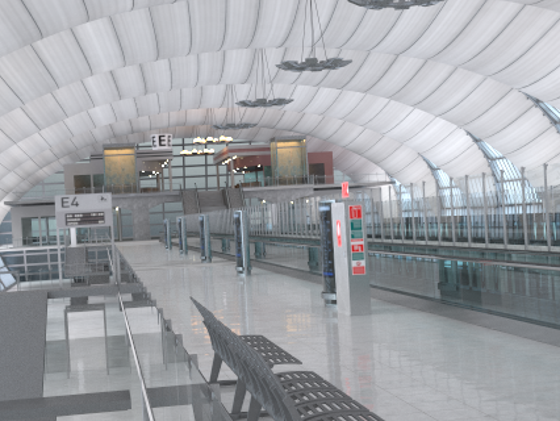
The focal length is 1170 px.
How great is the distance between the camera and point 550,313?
13.4 m

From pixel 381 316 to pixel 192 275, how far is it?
18.3 m

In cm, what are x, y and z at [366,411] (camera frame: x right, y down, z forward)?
(52, 121, 699)

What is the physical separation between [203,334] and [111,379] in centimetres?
3512

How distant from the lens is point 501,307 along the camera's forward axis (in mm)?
15125

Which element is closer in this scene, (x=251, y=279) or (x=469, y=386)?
(x=469, y=386)

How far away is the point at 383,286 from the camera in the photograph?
21.6 m

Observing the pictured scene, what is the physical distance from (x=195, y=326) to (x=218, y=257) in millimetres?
33227

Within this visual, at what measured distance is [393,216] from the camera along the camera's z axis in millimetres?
26730

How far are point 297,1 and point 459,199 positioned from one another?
4377 cm

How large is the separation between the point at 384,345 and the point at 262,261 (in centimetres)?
2409

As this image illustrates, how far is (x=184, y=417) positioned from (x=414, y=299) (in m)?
13.7

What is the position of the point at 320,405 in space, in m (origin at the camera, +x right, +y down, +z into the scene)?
(0.25, 1.21, 7.20)

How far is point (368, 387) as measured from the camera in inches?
428

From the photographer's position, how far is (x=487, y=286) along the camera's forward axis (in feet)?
51.4

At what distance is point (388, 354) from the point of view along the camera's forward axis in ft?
43.5

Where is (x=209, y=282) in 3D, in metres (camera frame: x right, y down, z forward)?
(-1.87, 1.92, 31.40)

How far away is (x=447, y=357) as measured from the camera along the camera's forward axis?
12689 millimetres

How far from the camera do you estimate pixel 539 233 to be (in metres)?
17.7
